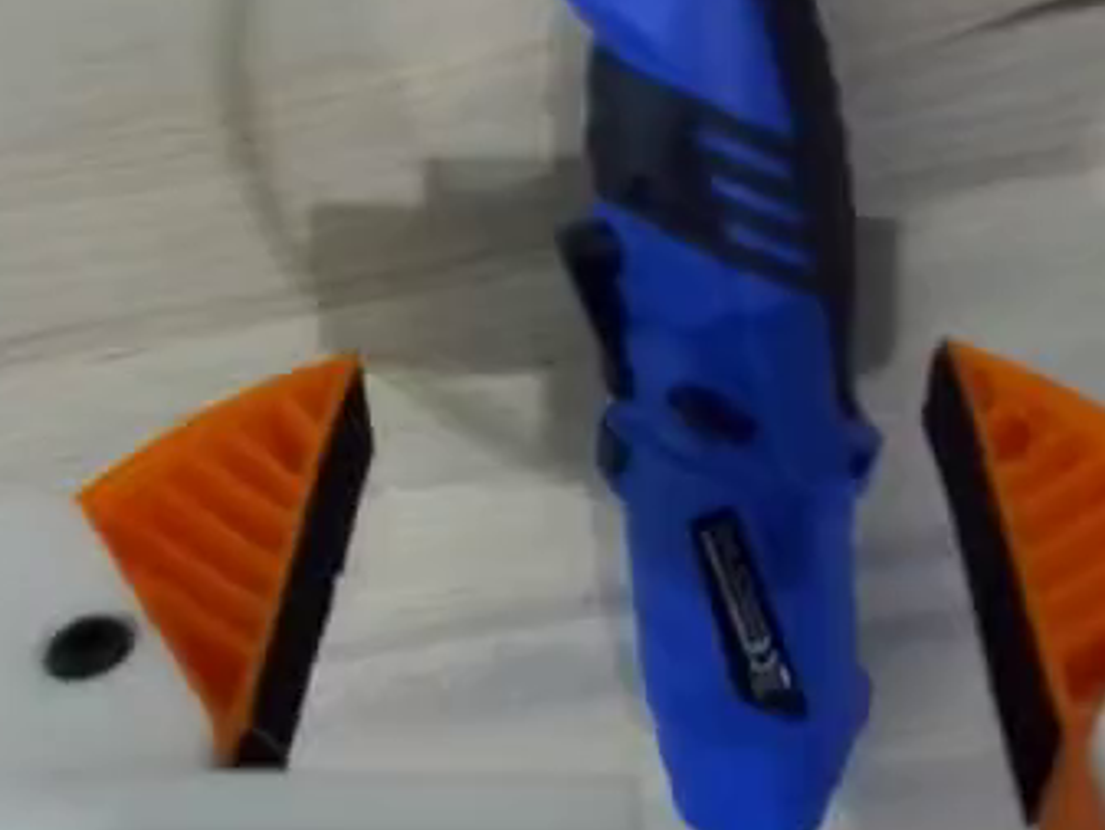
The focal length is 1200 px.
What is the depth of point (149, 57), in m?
0.237
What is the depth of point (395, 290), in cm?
25.5
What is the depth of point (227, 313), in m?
0.258
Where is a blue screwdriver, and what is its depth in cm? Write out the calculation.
Position in the image: (713, 234)
Opposite edges: (605, 414), (850, 385)
Apparent size = √((850 - 605)² + (414 - 385)²) = 247 px
Real size ≈ 4.7 cm
Depth = focal length × real size / apparent size = 1200 × 4.7 / 247 = 22.8 cm
